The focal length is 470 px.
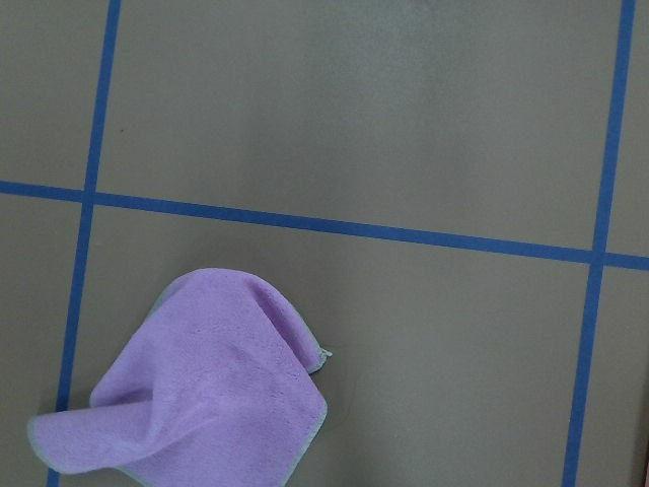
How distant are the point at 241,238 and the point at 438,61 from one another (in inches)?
8.10

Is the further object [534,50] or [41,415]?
[41,415]

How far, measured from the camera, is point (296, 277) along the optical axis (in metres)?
0.37

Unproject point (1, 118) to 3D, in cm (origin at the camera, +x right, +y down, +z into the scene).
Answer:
(-26.9, -10.3, 38.8)

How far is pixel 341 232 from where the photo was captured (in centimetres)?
36.6

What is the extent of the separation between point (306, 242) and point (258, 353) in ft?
0.30

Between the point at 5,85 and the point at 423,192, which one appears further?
the point at 5,85

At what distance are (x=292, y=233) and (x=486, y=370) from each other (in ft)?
0.60

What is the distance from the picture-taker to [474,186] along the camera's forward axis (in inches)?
14.13

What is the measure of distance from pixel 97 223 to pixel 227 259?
111 mm

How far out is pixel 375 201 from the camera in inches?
14.35

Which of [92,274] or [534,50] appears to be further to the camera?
[92,274]

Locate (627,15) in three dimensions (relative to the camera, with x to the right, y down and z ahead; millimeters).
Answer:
(227, -170, 351)

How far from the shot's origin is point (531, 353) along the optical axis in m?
0.35

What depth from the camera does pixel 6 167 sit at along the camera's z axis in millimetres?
387

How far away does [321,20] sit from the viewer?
0.37 meters

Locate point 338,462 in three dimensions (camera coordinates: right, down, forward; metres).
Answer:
(0.010, 0.172, 0.366)

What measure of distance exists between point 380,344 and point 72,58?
1.117 feet

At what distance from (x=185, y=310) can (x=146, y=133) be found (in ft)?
0.50

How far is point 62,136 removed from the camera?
38.4 centimetres

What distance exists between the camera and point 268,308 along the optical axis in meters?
0.35
